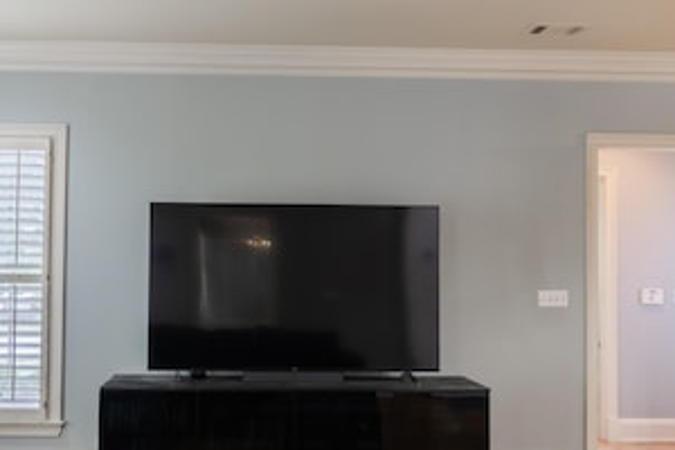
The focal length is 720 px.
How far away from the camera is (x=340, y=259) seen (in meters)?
4.35

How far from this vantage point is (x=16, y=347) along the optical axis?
168 inches

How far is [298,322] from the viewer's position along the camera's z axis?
4284 millimetres

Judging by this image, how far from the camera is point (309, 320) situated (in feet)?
14.1

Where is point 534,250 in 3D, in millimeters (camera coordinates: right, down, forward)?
(1251, 178, 4768)

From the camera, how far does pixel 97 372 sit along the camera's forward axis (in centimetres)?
434

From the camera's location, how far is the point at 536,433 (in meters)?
4.66

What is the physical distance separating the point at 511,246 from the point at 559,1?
5.04 feet

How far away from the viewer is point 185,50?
451cm

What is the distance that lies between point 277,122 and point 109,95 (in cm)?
109

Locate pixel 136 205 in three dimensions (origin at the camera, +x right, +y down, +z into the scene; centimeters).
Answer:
(-129, -12, 446)

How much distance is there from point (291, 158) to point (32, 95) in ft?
5.55

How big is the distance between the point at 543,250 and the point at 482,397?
1.19 m

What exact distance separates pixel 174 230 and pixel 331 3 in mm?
1567

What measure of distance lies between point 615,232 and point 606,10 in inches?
109

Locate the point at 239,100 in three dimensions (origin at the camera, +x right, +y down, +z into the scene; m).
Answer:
(-0.64, -0.79, 4.59)

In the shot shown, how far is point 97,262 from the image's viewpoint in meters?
4.40

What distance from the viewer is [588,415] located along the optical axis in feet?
15.4
